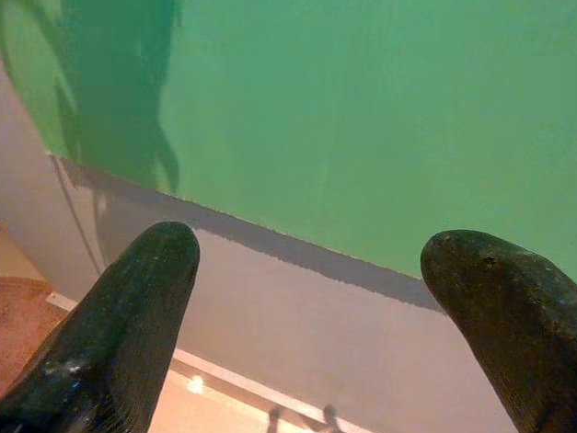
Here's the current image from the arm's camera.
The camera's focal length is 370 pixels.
How far into the scene is the spot at pixel (568, 251), counting from the camera, in cm? Answer in JSON.
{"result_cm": 23.1}

Could you estimate how far the spot at pixel (264, 122) is from the camera, in cm? Answer in JSON.
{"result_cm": 25.1}

Which of the spot at pixel (413, 133) or the spot at pixel (253, 156) is the shorter distance from the camera? Answer in JSON.
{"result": "spot at pixel (413, 133)"}

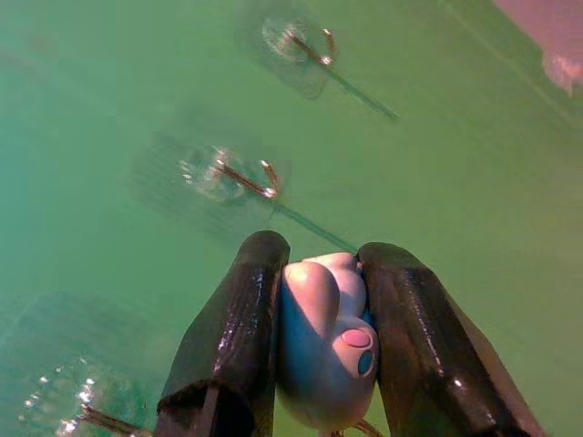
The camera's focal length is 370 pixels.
How far into the scene is the spot at pixel (126, 264), counting from the camera, in cm? Answer in JSON.
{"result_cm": 12.5}

Could you estimate how far the spot at pixel (268, 39) is from the camera, in cm? Answer in JSON.
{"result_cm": 19.2}

Which of the spot at pixel (300, 148) or the spot at pixel (396, 326) is the shorter distance from the camera? Answer in JSON.
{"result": "spot at pixel (396, 326)"}

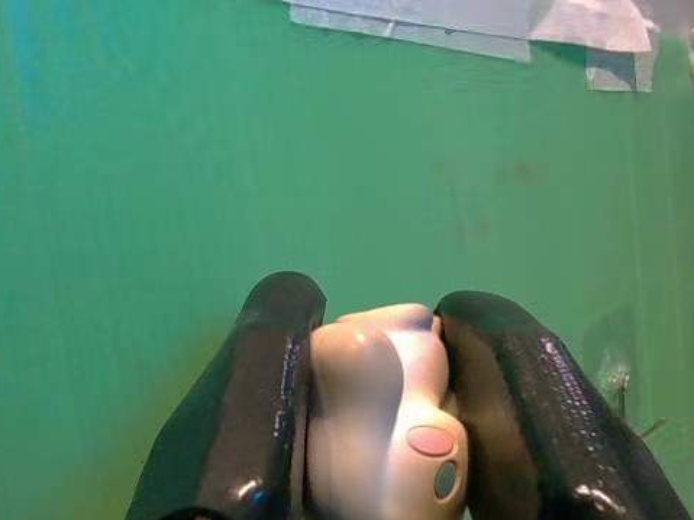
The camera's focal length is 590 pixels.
How far into the scene is the spot at pixel (283, 368), counting from the camera, in cm? Answer in JSON.
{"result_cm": 7.0}

Could you estimate how far the spot at pixel (96, 110) is from the camera, in cm? Answer in JSON.
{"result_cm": 10.1}

Which of the spot at pixel (403, 322) or the spot at pixel (452, 120) is the shorter distance from the camera? Answer in JSON.
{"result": "spot at pixel (403, 322)"}

